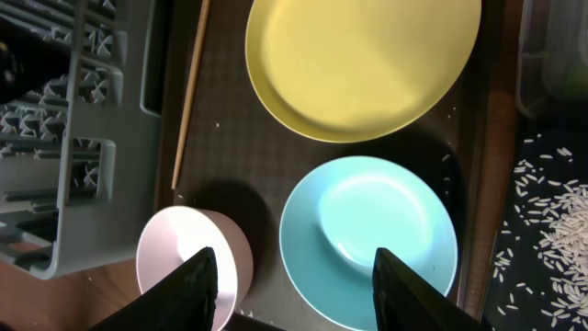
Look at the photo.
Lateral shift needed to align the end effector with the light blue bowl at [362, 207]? Maybe 5.7 centimetres to the right.
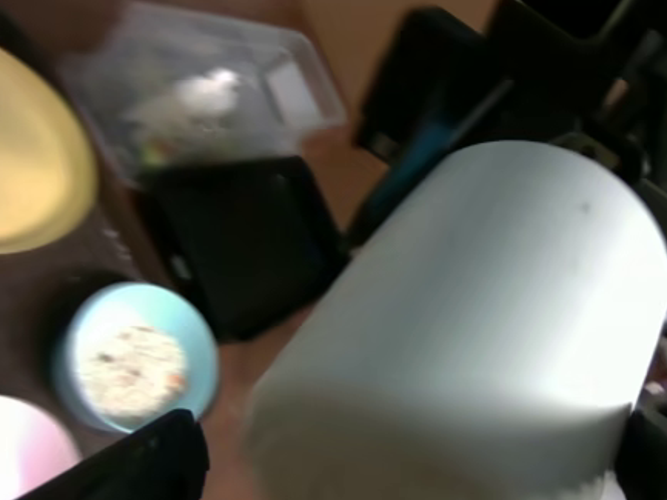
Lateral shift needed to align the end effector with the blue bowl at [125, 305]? Maybe 23.5 centimetres to the left.
